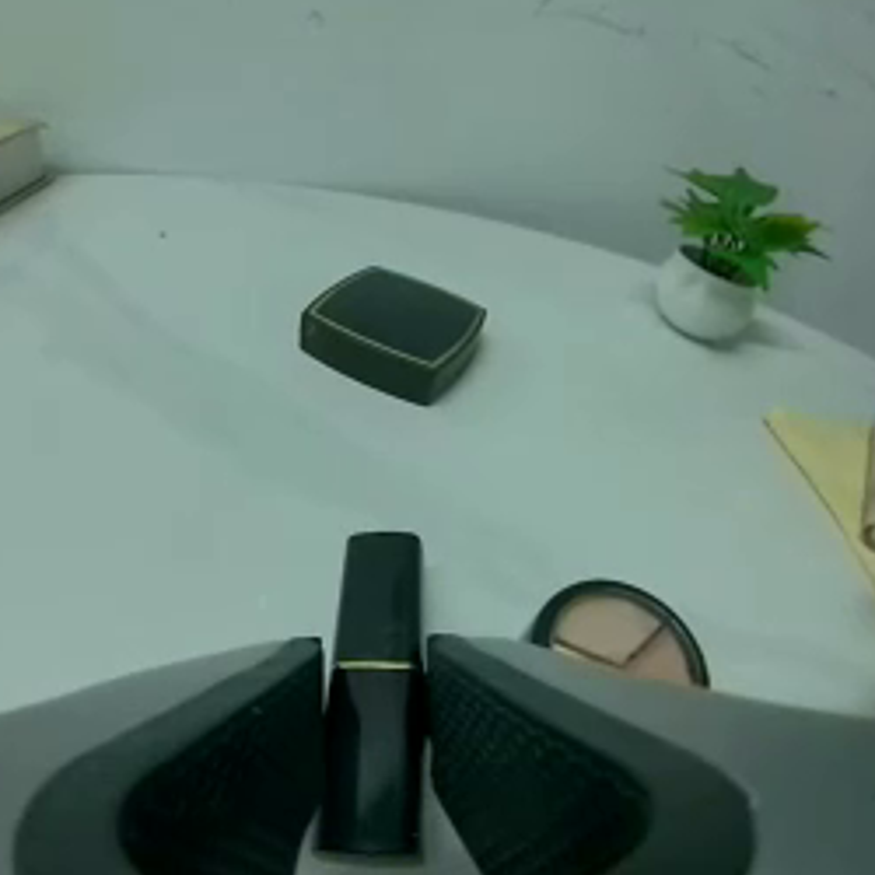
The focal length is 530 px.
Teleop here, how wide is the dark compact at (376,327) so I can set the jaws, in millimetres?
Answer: 67 mm.
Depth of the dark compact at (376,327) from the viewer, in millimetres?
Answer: 213 mm.
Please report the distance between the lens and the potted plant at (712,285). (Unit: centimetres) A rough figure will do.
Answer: 27 cm.
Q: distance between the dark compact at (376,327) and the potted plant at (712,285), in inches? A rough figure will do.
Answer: 8 in.
